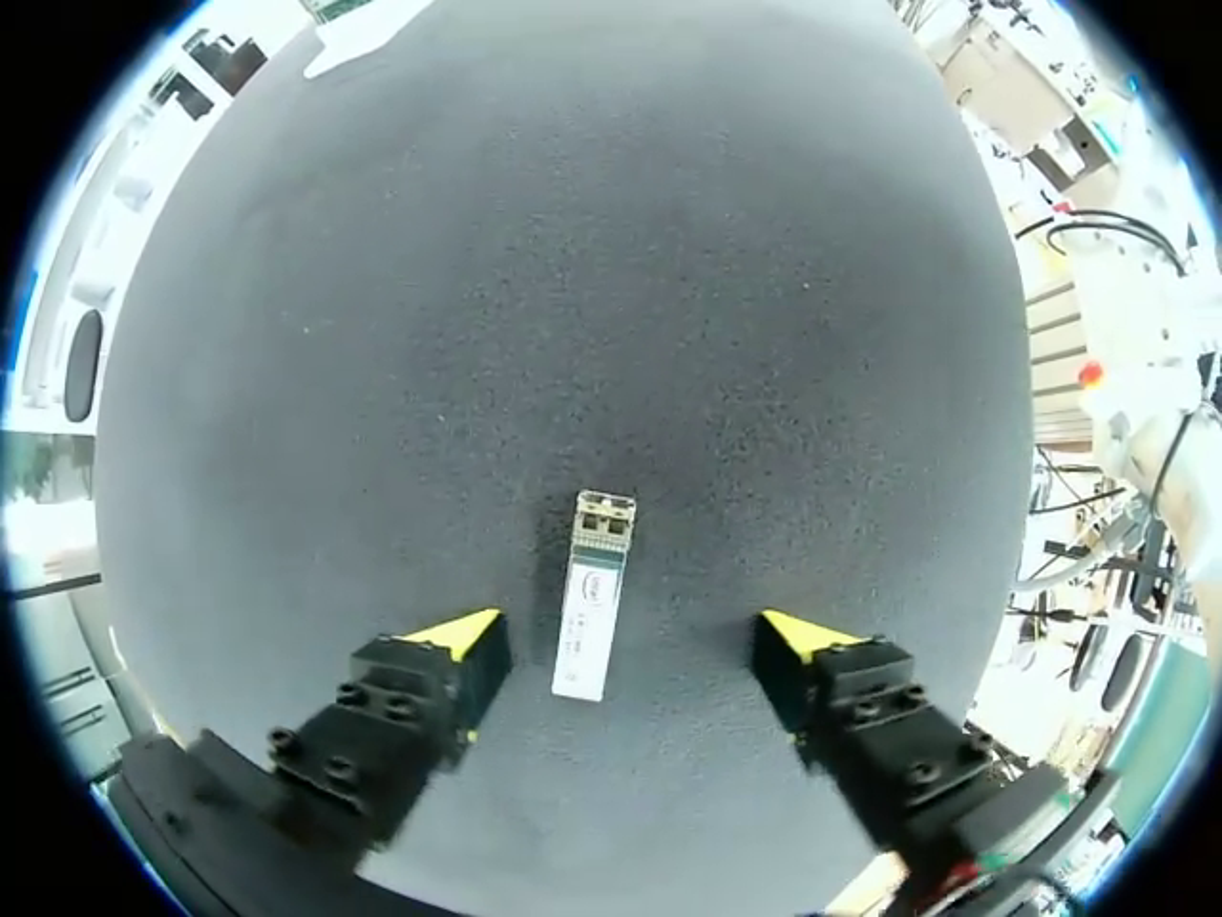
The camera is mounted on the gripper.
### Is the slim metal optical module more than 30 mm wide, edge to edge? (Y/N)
N

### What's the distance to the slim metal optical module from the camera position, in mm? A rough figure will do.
93

